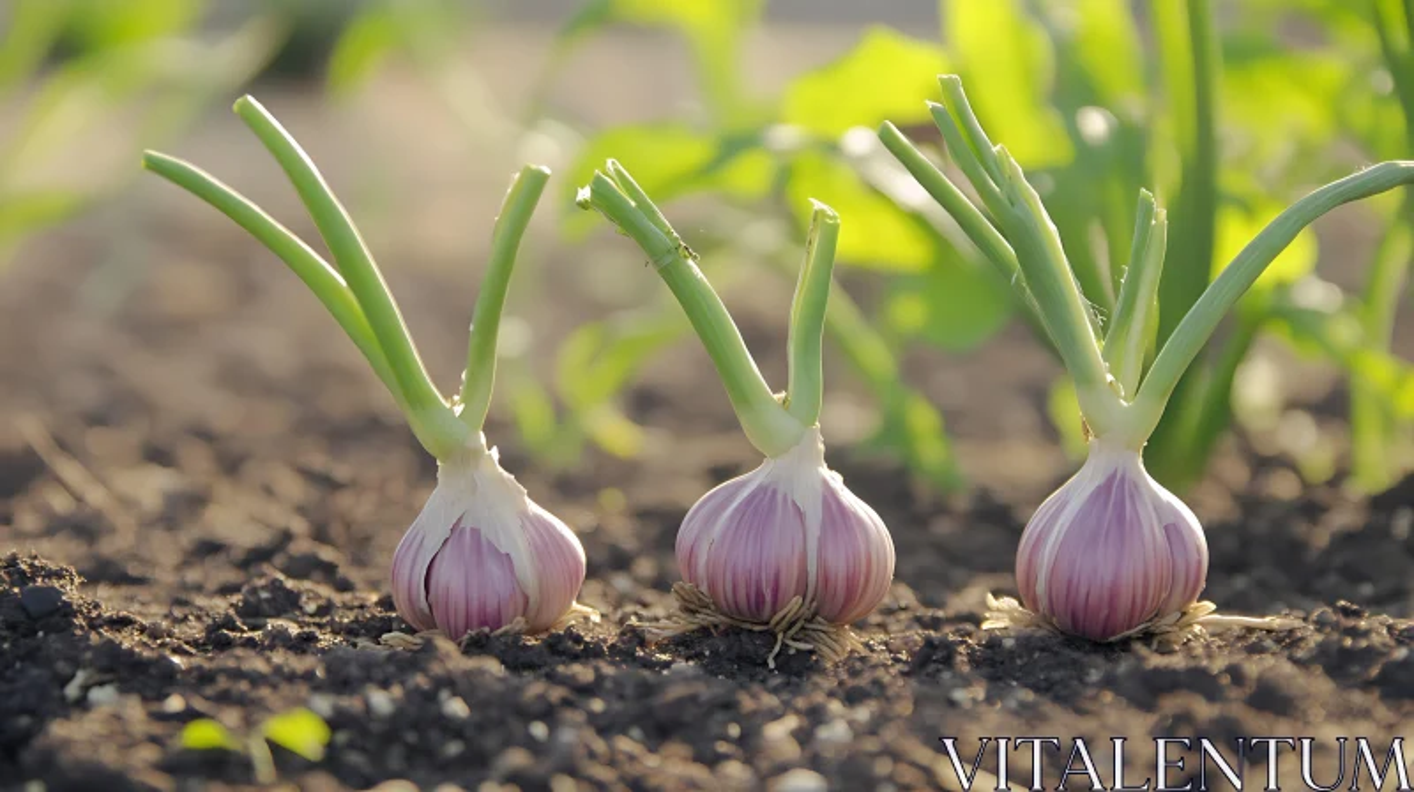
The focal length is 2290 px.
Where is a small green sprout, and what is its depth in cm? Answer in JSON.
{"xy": [258, 741], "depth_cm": 50.9}
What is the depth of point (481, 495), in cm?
57.5
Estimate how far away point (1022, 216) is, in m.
0.57
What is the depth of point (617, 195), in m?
0.56
